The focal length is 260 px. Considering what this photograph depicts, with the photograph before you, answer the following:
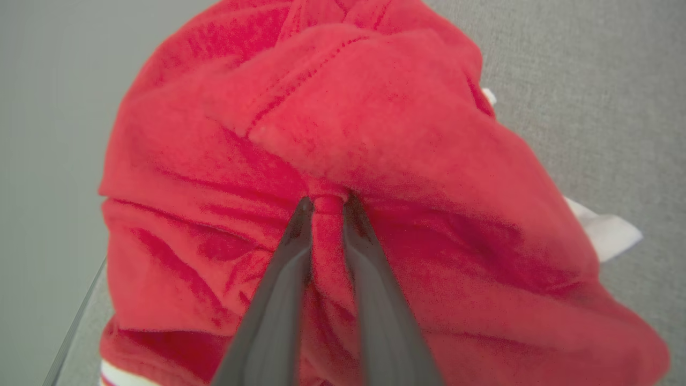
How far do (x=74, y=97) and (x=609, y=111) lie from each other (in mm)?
506

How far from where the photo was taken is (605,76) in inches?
6.11

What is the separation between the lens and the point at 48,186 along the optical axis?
0.278 meters

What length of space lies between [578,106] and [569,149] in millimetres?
31

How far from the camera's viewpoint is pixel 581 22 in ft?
0.567

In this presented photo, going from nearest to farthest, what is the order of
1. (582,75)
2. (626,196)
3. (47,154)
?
(626,196), (582,75), (47,154)

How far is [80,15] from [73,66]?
0.194 ft

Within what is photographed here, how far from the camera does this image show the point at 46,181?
27.8 cm

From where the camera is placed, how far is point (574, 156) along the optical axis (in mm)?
141

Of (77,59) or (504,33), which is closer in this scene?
(504,33)

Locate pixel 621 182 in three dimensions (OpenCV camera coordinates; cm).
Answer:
(15.1, -0.1, 13.2)

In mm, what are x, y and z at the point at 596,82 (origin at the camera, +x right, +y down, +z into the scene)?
(159, -63, 154)

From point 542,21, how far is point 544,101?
0.071 m

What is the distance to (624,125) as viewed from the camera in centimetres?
14.3

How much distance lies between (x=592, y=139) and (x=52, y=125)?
1.676 ft

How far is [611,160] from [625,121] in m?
0.029

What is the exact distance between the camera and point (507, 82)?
0.531ft

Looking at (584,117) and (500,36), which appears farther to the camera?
(500,36)

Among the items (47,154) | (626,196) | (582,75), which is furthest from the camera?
(47,154)

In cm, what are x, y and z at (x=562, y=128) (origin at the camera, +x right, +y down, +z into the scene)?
(12.8, -3.2, 14.7)

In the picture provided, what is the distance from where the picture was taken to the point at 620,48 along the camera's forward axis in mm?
161

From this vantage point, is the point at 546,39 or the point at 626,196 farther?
the point at 546,39

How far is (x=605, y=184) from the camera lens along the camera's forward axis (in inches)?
5.26
